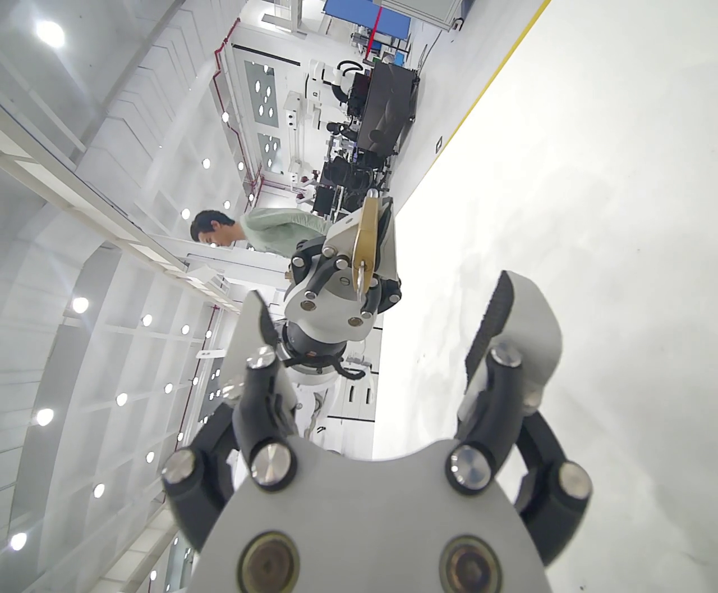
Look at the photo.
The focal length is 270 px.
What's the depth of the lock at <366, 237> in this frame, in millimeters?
146 mm
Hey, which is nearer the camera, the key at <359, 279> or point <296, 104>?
The key at <359, 279>
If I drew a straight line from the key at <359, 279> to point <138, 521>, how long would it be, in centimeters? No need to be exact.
680 cm
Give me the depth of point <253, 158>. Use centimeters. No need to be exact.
578 cm
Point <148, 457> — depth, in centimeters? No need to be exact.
438 cm
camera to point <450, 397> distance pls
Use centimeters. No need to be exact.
31 cm
